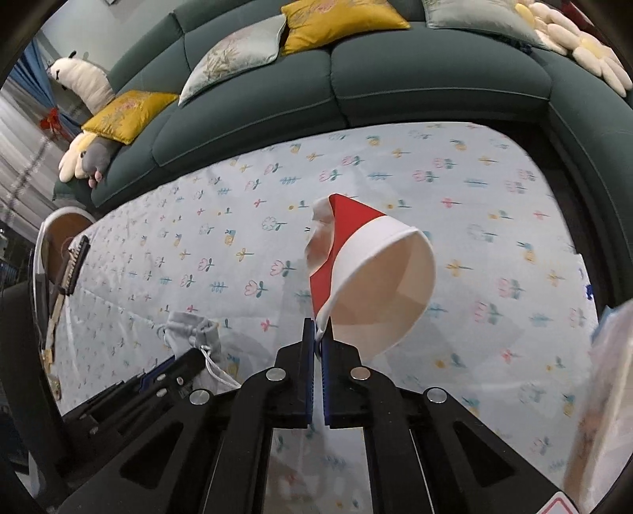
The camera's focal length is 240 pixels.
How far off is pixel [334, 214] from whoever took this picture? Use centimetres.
Approximately 13.7 cm.

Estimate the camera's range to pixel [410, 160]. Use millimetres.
Around 223 mm.

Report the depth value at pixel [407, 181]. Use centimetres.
About 21.4 cm from the camera.

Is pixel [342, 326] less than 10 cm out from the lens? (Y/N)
N

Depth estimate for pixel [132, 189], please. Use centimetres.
82.4 cm or so.

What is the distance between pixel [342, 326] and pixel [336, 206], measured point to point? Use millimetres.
Best guess: 70 mm.

